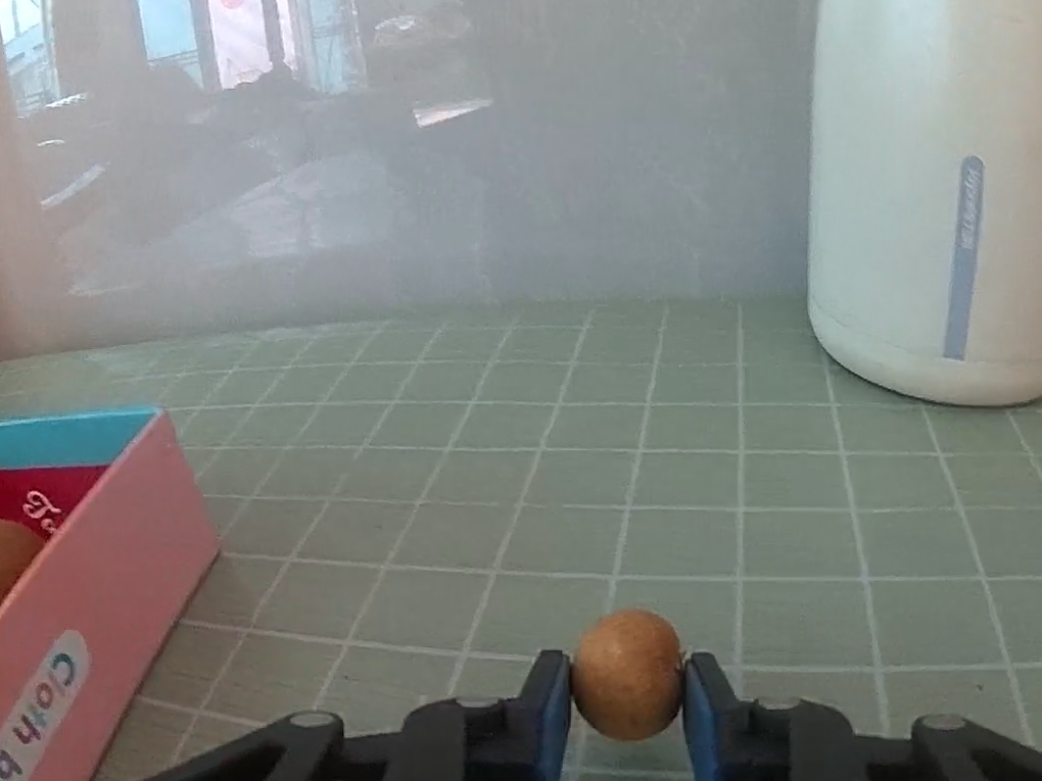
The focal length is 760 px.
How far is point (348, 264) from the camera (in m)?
0.413
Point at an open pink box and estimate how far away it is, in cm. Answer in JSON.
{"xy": [84, 604], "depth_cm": 16.3}
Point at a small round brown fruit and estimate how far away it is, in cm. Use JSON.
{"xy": [627, 688], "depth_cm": 12.1}
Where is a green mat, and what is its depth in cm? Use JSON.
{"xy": [952, 564], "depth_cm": 20.8}
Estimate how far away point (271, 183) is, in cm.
38.8
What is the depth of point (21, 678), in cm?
13.5
